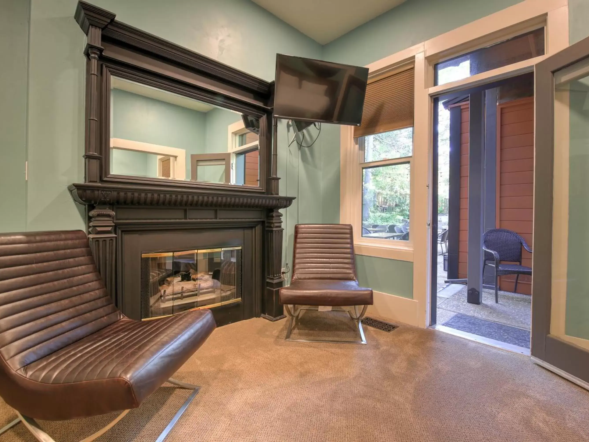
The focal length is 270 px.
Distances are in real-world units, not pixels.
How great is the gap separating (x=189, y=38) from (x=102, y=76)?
2.72 ft

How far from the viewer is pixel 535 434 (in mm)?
1228

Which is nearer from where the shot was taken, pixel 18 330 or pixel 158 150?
pixel 18 330

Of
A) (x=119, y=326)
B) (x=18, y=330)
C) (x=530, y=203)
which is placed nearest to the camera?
(x=18, y=330)

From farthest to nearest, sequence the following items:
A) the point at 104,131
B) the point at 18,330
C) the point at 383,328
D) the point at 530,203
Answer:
the point at 530,203, the point at 383,328, the point at 104,131, the point at 18,330

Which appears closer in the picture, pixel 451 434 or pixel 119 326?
pixel 451 434

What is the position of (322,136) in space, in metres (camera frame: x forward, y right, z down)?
(3.32, 0.35, -1.02)

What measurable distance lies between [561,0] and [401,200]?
178 centimetres

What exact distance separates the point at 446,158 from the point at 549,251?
10.1ft

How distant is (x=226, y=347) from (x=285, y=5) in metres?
3.20

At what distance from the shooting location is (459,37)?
226 centimetres

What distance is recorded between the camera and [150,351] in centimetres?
116

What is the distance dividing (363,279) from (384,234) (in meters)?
0.54

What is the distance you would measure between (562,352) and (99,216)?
311 centimetres

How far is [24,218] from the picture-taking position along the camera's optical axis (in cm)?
179

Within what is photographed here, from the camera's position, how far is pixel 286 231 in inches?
120

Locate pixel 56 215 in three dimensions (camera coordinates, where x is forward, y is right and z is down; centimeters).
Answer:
(182, -154, -3)

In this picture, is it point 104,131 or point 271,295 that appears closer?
point 104,131

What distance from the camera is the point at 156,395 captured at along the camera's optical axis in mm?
1521

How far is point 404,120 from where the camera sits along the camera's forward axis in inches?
104

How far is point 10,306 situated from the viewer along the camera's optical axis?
47.7 inches

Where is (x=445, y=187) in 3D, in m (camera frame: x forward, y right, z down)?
(4.64, 2.61, -0.58)

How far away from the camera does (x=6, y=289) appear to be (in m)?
1.23
